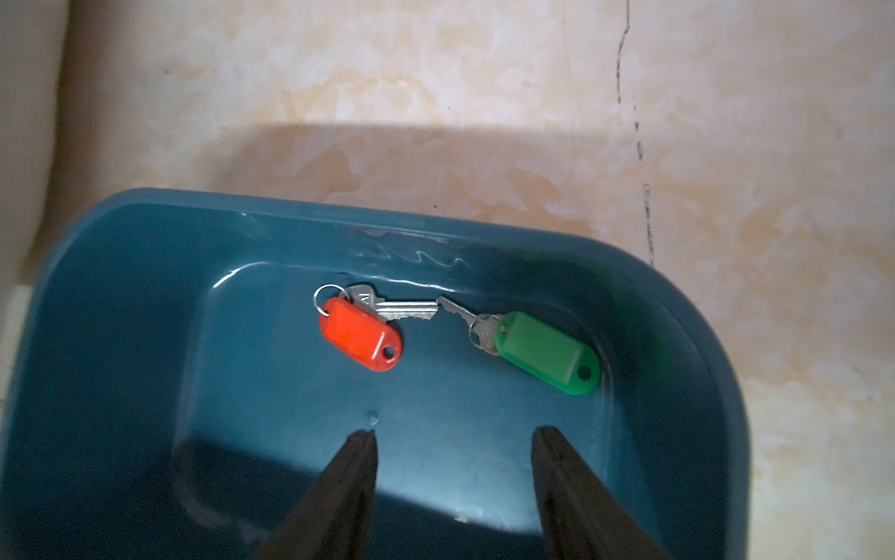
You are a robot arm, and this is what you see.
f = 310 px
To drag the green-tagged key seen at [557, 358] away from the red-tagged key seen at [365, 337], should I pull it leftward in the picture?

No.

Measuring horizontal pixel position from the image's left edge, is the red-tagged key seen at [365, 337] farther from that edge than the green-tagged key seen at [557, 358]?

No.

